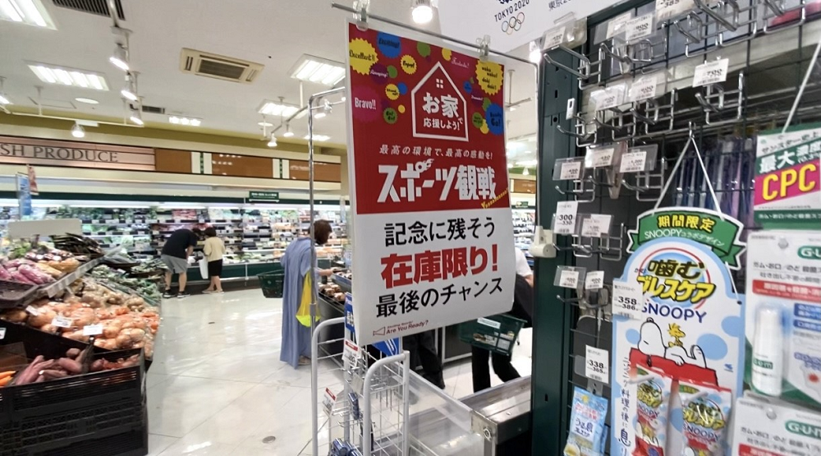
The shopping basket at (493, 333) lies at roughly 8.7 feet from the camera.
